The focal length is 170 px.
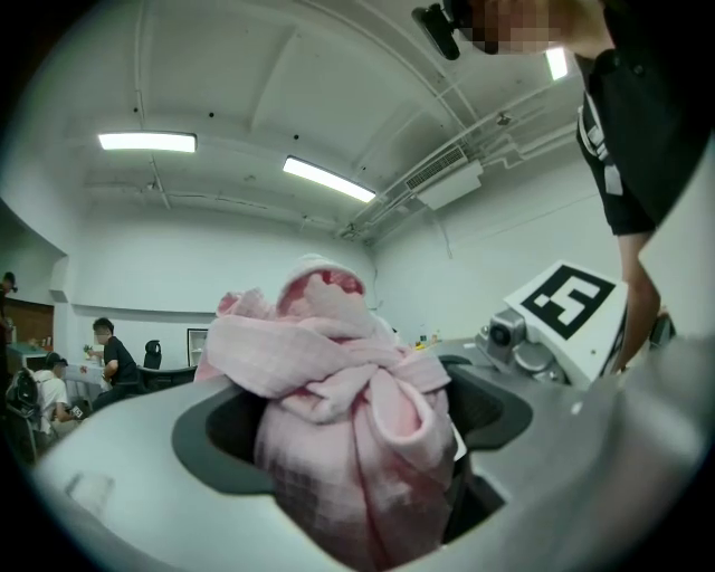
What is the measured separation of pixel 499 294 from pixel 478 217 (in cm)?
117.2

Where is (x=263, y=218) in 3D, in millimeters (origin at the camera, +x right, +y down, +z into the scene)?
(-1673, -1143, 2530)

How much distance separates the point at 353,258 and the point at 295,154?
2215mm

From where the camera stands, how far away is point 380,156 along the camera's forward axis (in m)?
2.036

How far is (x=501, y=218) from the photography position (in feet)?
6.135

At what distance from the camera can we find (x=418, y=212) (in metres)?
2.898

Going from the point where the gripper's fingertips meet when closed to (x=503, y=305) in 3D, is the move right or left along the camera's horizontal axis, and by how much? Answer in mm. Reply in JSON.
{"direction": "right", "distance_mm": 1889}

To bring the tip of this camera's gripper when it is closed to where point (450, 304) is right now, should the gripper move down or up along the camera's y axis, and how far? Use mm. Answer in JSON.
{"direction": "down", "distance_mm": 249}

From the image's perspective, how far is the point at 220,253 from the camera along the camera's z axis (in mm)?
2057

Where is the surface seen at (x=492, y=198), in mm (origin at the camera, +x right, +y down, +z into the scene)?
(1923, -1278, 1939)

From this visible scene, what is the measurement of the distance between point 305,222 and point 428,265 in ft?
7.592

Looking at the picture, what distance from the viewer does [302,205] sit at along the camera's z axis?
256.2 centimetres

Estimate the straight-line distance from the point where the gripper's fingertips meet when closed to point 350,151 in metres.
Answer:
2.600

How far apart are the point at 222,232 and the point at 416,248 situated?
10.704ft

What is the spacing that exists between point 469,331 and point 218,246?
3933mm

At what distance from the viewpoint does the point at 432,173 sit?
5.964ft

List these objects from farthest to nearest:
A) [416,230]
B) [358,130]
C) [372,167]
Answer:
1. [416,230]
2. [372,167]
3. [358,130]

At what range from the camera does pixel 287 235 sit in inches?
108.82

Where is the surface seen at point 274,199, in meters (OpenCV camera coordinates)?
(-1.345, -1.333, 2.278)

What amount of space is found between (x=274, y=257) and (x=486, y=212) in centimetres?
336.0

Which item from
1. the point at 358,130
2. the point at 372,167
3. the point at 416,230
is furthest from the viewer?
the point at 416,230

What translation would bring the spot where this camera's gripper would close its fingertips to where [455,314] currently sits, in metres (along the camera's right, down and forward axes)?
(1.435, 0.398, 2.257)

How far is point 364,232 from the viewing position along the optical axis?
3.424 m

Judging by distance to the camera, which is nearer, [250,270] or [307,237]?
[250,270]

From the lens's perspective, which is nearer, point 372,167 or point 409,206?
point 372,167

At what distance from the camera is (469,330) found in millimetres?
2178
